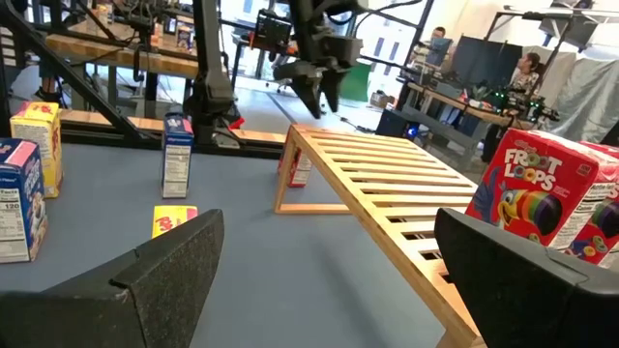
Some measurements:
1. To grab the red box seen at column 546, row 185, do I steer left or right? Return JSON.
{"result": "right"}
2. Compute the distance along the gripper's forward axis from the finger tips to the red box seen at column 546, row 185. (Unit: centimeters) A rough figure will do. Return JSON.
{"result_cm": 13}
